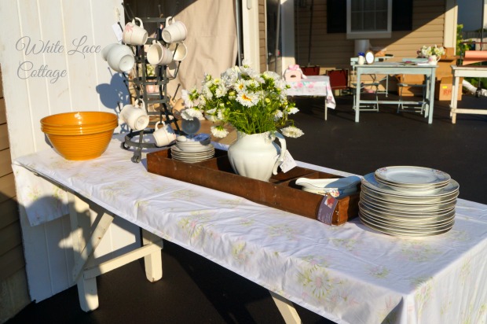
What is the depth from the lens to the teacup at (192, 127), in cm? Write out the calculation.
Opposite edges: (181, 126), (200, 126)
Real size across the view ~ 8.8 cm
Size in the image = 200 - 181 = 19 px
Focal length ~ 530 px
Distance from the camera = focal length * real size / size in the image = 530 * 8.8 / 19 = 245.5 cm
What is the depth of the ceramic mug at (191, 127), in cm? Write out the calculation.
Opposite edges: (181, 126), (200, 126)
Real size across the view ~ 8.8 cm
Size in the image = 200 - 181 = 19 px
Distance from the camera = focal length * real size / size in the image = 530 * 8.8 / 19 = 245.5 cm
